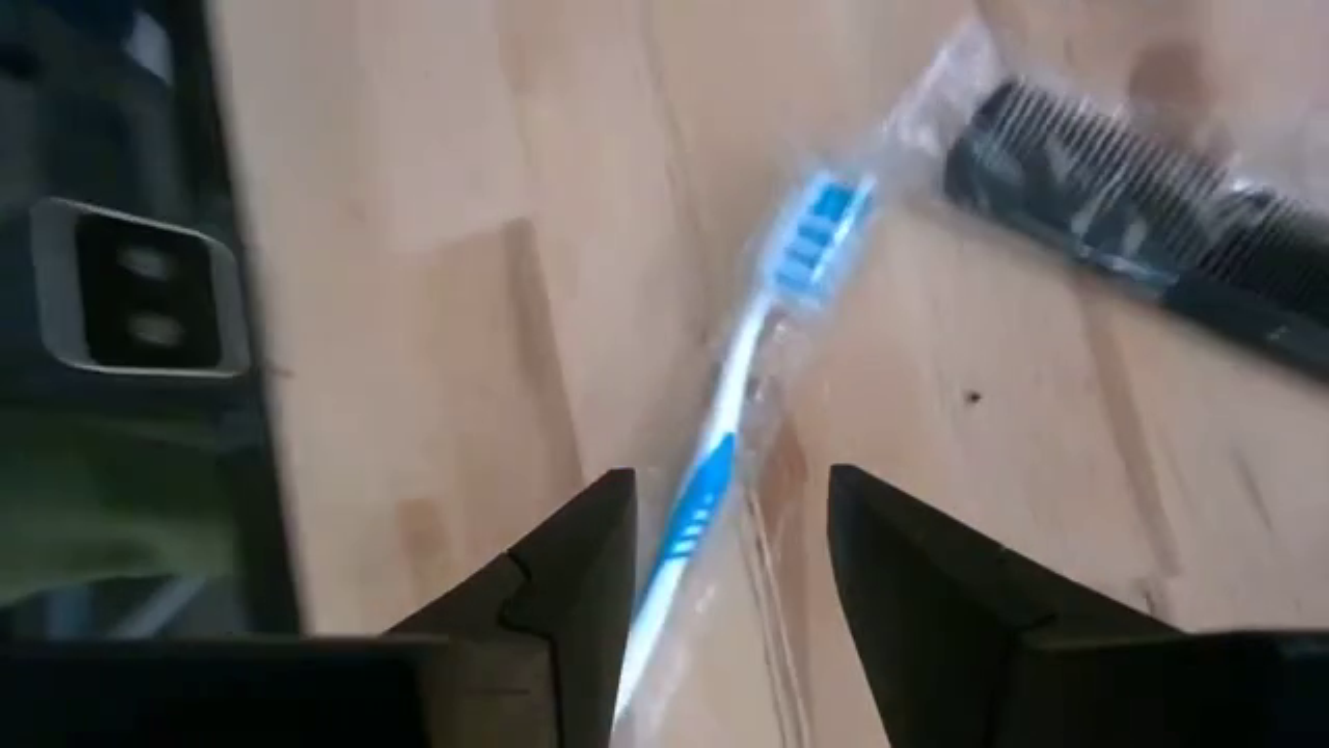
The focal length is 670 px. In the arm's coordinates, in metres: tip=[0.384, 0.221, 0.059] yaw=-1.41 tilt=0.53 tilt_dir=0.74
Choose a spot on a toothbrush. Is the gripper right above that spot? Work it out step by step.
Toothbrush: pixel (810, 248)
Where the gripper would land: (793, 468)
Offset right in the picture ≈ 0.006 m
Offset up in the picture ≈ 0.051 m
Picture right, in the arm's axes = (cos(yaw), sin(yaw)) = (cos(-1.41), sin(-1.41)) = (0.160, -0.987)
Picture up, in the arm's axes = (-sin(yaw), cos(yaw)) = (0.987, 0.160)
Move = offset right · picture right + offset up · picture up = 0.006 · (0.160, -0.987) + 0.051 · (0.987, 0.160) = (0.051, 0.002) m
Goal = tip + move = (0.384, 0.221) + (0.051, 0.002) = (0.435, 0.223) m
Distance to move = √(0.051² + 0.002²) = 0.051 m
Lined up (within 0.02 m)? 0.051 ≥ 0.02, so no
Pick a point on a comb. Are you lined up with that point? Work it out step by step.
Comb: pixel (1211, 242)
Where the gripper would land: (793, 468)
Offset right in the picture ≈ 0.089 m
Offset up in the picture ≈ 0.048 m
Picture right, in the arm's axes = (cos(yaw), sin(yaw)) = (cos(-1.41), sin(-1.41)) = (0.160, -0.987)
Picture up, in the arm's axes = (-sin(yaw), cos(yaw)) = (0.987, 0.160)
Move = offset right · picture right + offset up · picture up = 0.089 · (0.160, -0.987) + 0.048 · (0.987, 0.160) = (0.062, -0.080) m
Goal = tip + move = (0.384, 0.221) + (0.062, -0.080) = (0.446, 0.141) m
Distance to move = √(0.062² + (-0.080)²) = 0.101 m
Lined up (within 0.02 m)? 0.101 ≥ 0.02, so no
